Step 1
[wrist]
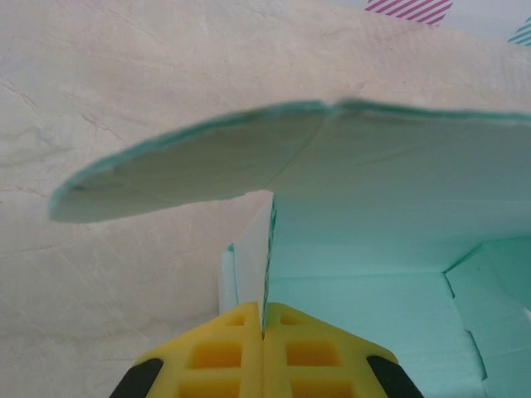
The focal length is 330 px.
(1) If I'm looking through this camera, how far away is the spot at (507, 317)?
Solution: 18.6 cm
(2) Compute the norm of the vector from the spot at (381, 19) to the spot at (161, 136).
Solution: 27.4 cm
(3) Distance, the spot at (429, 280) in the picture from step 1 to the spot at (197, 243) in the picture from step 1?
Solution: 15.6 cm
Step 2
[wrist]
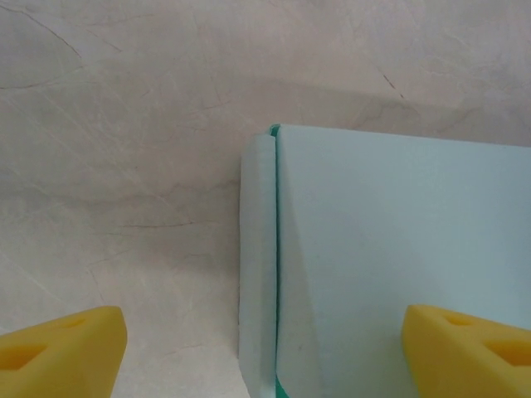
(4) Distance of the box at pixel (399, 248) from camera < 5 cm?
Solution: No
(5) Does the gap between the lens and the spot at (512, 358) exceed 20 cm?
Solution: No
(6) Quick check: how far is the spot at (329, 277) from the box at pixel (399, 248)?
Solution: 2.8 cm
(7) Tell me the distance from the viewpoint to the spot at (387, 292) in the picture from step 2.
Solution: 10.1 cm
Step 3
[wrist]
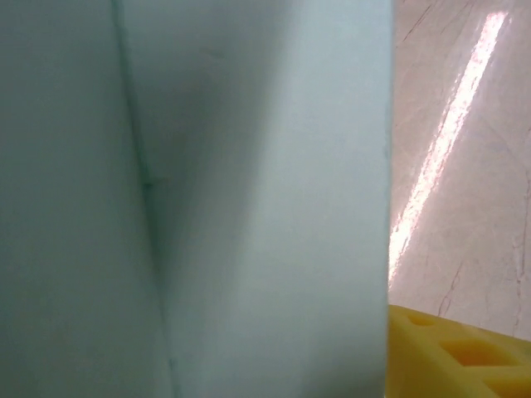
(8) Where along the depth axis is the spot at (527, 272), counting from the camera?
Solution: 16.3 cm
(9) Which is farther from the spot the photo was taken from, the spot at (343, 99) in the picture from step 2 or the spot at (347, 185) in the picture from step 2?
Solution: The spot at (343, 99) in the picture from step 2
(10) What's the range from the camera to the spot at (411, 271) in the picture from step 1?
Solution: 21.7 cm
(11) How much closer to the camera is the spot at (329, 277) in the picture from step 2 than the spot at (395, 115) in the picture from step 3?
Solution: 4.8 cm
